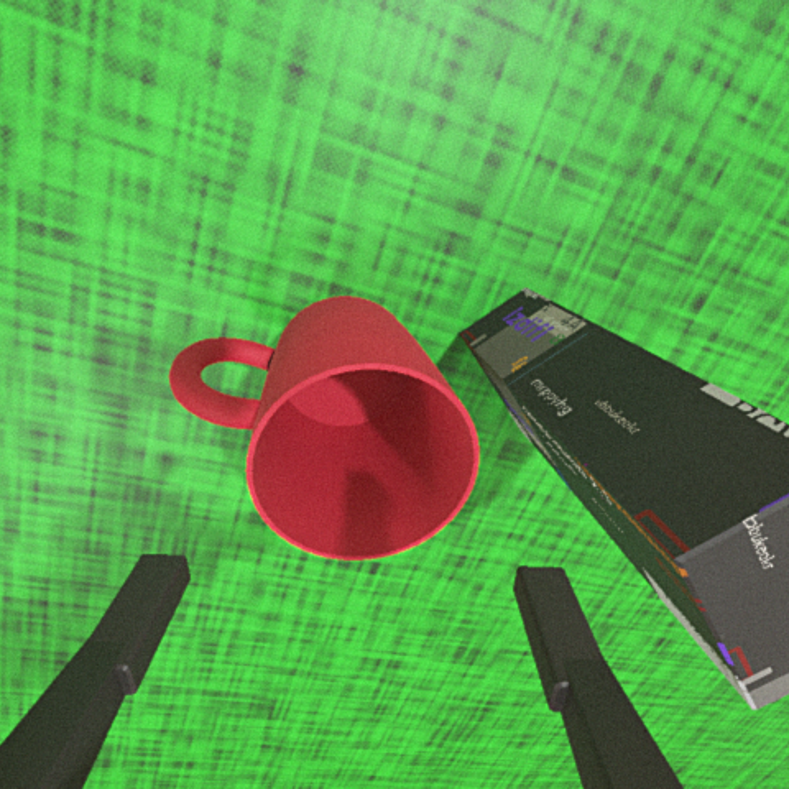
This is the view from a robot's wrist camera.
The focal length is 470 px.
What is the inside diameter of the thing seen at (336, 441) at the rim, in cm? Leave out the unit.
6.8
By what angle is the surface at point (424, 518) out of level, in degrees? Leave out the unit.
90
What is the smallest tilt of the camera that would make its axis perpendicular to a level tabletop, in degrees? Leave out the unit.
27
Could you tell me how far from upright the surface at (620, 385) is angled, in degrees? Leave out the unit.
0
